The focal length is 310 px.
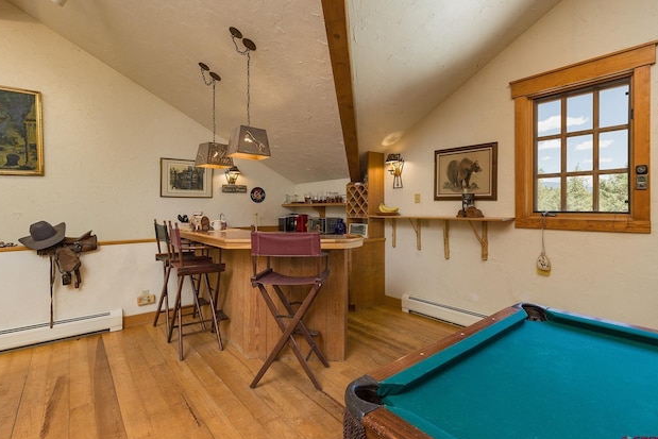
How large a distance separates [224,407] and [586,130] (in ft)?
11.1

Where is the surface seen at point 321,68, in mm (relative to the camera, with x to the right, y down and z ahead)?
(-66, -1338, 2713)

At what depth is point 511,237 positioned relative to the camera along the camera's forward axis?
9.56 feet

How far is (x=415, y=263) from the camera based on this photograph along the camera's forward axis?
3753mm

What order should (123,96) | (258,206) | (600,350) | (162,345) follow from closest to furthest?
1. (600,350)
2. (162,345)
3. (123,96)
4. (258,206)

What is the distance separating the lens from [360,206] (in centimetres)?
399

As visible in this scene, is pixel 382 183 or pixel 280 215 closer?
pixel 382 183

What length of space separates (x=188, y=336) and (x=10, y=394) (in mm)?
1229

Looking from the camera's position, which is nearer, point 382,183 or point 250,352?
point 250,352

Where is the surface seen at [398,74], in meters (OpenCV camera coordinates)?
(0.63, -1.32, 2.81)

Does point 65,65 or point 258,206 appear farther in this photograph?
point 258,206

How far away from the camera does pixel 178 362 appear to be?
2476mm

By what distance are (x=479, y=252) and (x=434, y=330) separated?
36.7 inches

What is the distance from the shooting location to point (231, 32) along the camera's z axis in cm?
264

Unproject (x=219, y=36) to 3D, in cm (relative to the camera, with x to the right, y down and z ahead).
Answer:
(-98, -164, 274)

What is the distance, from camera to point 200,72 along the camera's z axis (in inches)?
134

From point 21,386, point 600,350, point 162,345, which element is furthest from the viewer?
point 162,345

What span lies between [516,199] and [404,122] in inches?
57.1

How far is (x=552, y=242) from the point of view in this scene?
266 cm

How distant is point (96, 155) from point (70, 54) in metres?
1.20

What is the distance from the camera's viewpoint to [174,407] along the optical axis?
6.28 ft

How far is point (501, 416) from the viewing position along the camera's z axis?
0.74 m

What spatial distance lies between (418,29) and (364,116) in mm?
999
